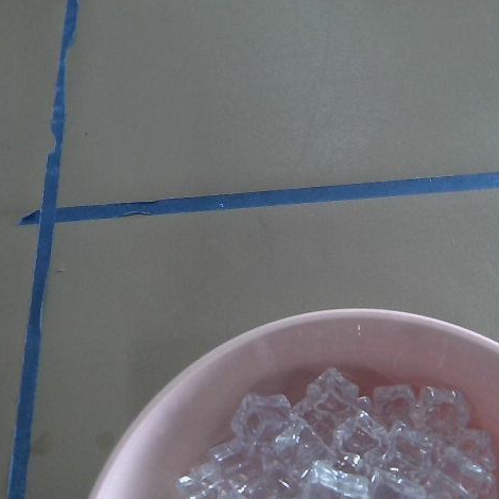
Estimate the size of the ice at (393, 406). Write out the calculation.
True span ≈ 1.8 cm
Endpoints: (373, 406), (413, 406)
Span in the image = 413 - 373 = 40 px
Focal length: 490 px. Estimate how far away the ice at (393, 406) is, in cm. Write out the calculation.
Depth = focal length · true span / span in the image = 490 · 1.8 / 40 = 22.1 cm
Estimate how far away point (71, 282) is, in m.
0.303
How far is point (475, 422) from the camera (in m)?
0.216
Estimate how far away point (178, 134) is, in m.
0.327
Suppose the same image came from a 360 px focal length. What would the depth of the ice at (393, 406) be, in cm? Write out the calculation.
Depth = focal length · true span / span in the image = 360 · 1.8 / 40 = 16.2 cm
